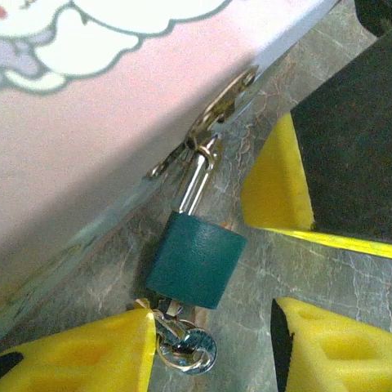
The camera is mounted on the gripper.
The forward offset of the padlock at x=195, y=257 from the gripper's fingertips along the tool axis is 1.0 centimetres.
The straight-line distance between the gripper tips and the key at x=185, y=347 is 1.2 centimetres.
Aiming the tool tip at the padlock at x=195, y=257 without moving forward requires 0.5 centimetres to the left and 1.4 centimetres up.
